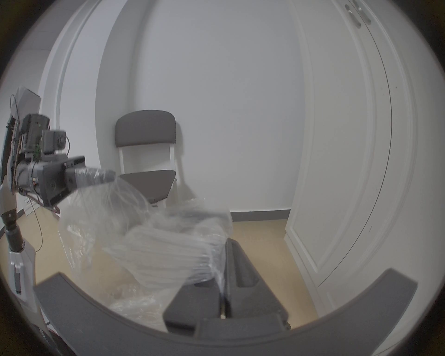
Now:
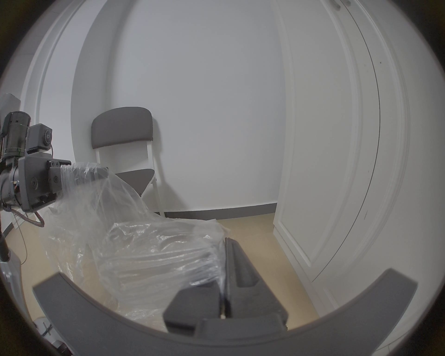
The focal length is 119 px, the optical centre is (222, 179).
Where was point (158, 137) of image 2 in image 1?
[180, 140]
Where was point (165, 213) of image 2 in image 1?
[181, 212]
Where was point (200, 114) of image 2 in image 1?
[222, 120]
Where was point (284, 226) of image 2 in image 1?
[295, 232]
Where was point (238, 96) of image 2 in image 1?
[258, 104]
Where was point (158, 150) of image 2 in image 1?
[179, 152]
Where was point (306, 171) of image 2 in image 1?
[320, 182]
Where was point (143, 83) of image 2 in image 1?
[167, 88]
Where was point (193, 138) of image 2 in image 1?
[214, 143]
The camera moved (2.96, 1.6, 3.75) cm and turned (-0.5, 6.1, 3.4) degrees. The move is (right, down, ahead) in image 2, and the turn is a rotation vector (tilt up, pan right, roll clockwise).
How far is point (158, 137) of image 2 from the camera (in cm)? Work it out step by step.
Match in image 1: (180, 140)
Lens distortion: too large to triangulate
Depth ≈ 63.8 cm
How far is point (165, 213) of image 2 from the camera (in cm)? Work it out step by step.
Match in image 1: (181, 212)
Lens distortion: too large to triangulate
Depth ≈ 80.1 cm
